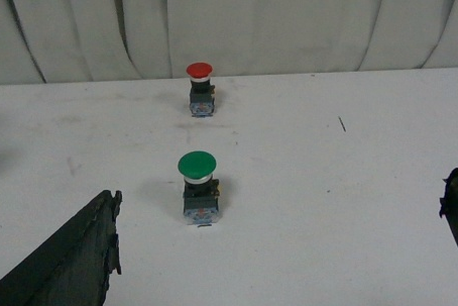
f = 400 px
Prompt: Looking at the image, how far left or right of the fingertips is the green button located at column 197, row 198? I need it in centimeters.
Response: Left: 4.5 cm

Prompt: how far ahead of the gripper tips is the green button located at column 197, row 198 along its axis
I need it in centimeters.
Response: 22.9 cm

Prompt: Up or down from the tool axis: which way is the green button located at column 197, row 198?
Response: Down

